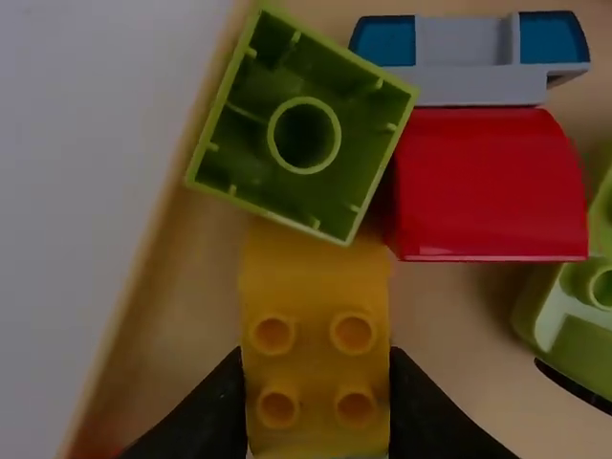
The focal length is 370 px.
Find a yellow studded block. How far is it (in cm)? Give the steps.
Location: (316, 335)
Edge pixels: (241, 339), (388, 339)
Size in pixels = 388 - 241 = 147 px
Real size: about 3.0 cm
Distance = focal length * real size / size in pixels = 370 * 3.0 / 147 = 7.6 cm
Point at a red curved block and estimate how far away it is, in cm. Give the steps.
Location: (490, 186)
Edge pixels: (389, 185), (583, 185)
Size in pixels = 583 - 389 = 194 px
Real size: about 3.2 cm
Distance = focal length * real size / size in pixels = 370 * 3.2 / 194 = 6.1 cm
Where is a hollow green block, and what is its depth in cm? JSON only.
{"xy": [304, 134], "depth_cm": 7.5}
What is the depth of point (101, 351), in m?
0.093
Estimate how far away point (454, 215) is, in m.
0.062
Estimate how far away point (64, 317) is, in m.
0.105
